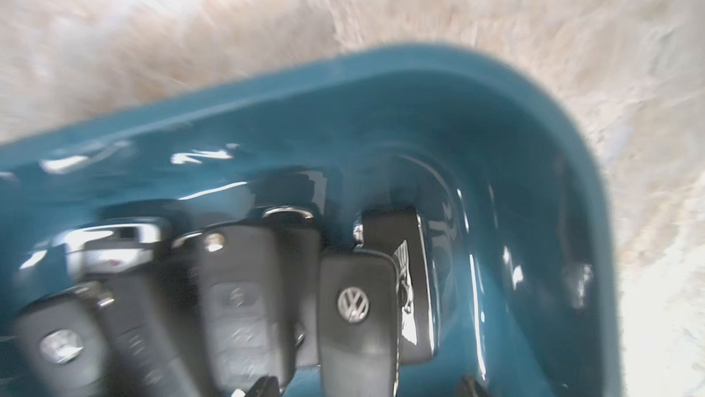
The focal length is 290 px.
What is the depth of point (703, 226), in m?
0.139
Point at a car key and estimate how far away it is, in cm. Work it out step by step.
Location: (357, 329)
Edge pixels: (317, 336), (400, 336)
Apparent size = 400 − 317 = 83 px
Actual size ≈ 3.4 cm
Depth = focal length × actual size ÷ apparent size = 290 × 3.4 ÷ 83 = 11.9 cm
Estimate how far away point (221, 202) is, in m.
0.138
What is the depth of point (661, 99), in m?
0.130
